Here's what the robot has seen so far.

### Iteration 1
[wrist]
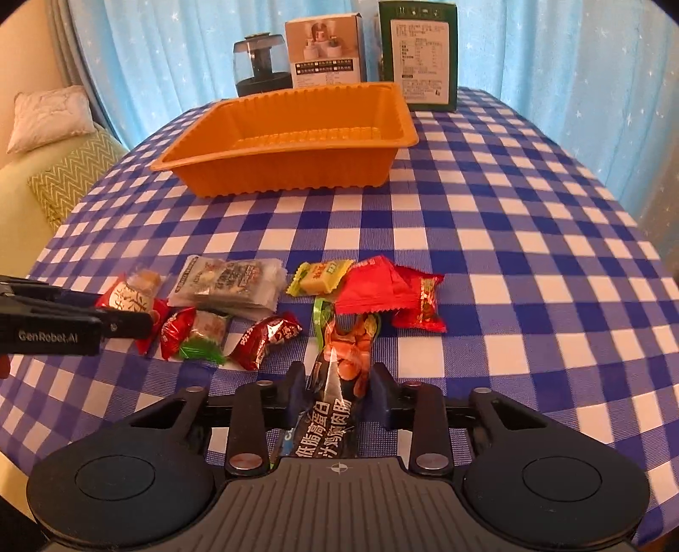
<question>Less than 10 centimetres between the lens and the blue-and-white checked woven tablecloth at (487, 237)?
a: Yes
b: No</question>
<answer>b</answer>
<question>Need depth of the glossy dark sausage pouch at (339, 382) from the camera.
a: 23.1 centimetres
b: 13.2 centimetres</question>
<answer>b</answer>
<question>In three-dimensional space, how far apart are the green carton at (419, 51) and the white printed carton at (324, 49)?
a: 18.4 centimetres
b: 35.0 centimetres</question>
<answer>a</answer>
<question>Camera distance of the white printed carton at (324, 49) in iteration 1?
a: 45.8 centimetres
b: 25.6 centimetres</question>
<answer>a</answer>

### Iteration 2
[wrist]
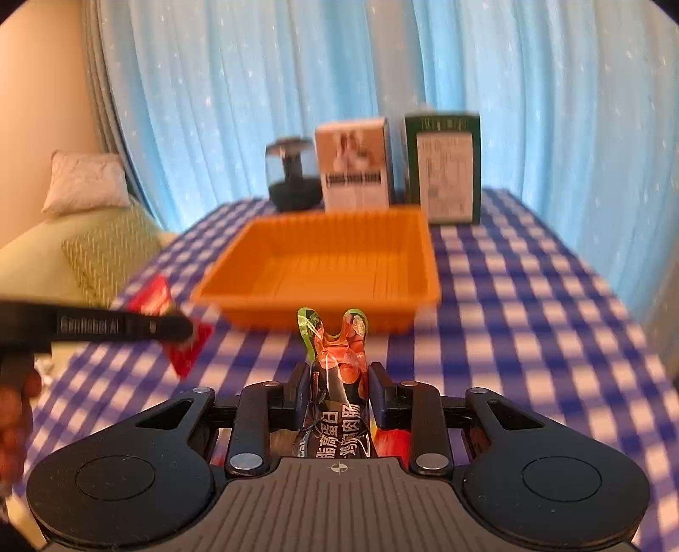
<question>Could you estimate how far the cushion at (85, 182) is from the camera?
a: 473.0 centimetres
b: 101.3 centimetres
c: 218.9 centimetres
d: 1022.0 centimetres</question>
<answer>b</answer>
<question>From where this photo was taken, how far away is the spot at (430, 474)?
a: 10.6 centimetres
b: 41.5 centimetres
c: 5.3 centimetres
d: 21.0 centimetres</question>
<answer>c</answer>
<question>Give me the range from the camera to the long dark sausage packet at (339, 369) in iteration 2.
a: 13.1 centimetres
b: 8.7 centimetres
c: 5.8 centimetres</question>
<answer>a</answer>
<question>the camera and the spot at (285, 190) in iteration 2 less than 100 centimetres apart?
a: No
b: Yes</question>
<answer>b</answer>
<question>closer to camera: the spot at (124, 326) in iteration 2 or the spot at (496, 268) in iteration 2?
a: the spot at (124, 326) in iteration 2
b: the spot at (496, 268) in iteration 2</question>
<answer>a</answer>
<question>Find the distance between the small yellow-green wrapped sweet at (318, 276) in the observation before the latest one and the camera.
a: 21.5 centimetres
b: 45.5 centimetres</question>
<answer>a</answer>
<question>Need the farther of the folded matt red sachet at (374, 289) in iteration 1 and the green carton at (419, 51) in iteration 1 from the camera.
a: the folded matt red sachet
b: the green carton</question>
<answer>b</answer>
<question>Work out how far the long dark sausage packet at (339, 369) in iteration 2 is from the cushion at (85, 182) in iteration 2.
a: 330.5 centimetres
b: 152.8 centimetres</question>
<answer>b</answer>
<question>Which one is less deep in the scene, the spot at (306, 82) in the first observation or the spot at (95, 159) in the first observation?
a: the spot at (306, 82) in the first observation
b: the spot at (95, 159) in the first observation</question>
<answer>a</answer>
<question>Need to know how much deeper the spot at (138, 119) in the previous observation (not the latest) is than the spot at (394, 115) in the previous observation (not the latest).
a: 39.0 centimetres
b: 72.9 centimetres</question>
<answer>b</answer>
